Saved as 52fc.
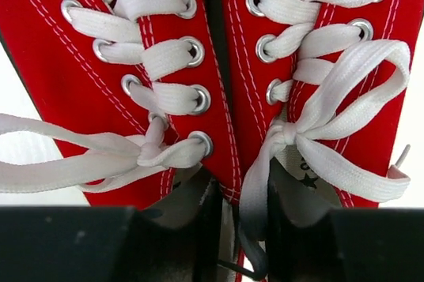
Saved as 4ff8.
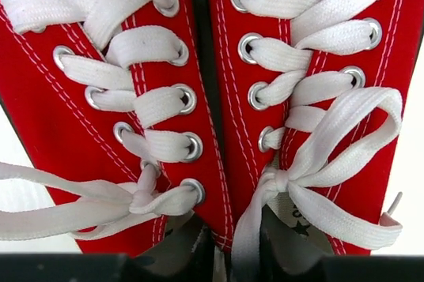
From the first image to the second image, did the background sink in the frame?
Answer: yes
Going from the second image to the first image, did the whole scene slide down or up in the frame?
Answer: up
